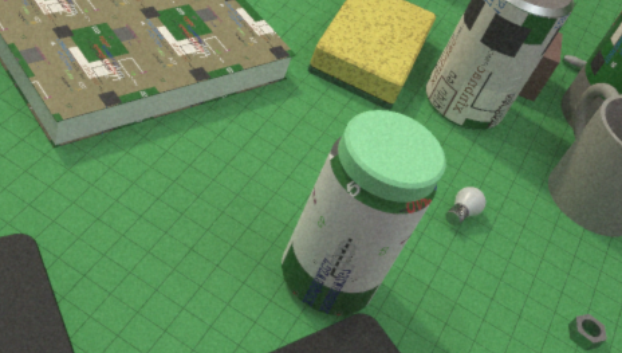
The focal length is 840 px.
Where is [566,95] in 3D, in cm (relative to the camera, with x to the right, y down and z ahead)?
(21.4, -6.9, 73.7)

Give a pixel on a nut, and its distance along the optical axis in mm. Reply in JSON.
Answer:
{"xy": [590, 328], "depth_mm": 578}

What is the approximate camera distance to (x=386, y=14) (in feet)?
2.33

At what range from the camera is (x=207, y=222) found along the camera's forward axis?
1.784 feet

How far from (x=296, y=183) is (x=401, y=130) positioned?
142 mm

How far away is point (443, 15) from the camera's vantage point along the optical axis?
78.5cm

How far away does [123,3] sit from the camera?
0.62m

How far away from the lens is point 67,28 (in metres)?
0.59

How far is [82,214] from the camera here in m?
0.52

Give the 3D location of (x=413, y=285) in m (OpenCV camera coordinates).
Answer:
(0.065, 0.070, 0.561)

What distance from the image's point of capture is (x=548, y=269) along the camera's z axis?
0.61 metres

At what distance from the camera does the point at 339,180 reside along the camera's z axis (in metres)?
0.45

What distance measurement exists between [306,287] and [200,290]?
6.4 cm
